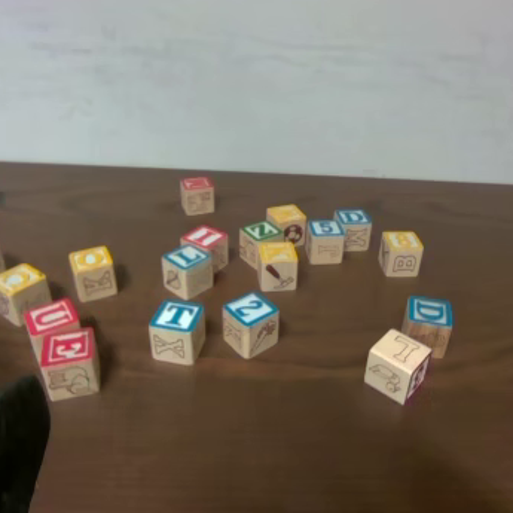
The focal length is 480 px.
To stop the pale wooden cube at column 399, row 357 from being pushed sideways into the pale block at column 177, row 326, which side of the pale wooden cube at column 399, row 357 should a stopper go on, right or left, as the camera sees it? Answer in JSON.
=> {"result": "left"}
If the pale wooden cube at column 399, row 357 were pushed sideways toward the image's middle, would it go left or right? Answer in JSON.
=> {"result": "left"}
